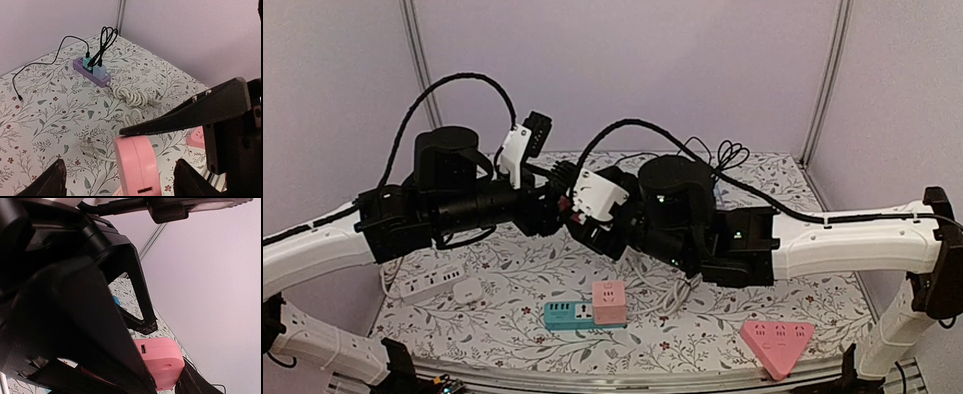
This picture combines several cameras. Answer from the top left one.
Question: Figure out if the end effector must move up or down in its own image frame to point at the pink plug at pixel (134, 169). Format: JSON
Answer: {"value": "up"}

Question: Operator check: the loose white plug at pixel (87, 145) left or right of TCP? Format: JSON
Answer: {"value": "left"}

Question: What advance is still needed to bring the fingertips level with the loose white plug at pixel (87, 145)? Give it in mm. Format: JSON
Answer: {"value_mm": 223}

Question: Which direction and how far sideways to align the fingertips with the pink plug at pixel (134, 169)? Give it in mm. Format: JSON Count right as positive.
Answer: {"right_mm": 7}

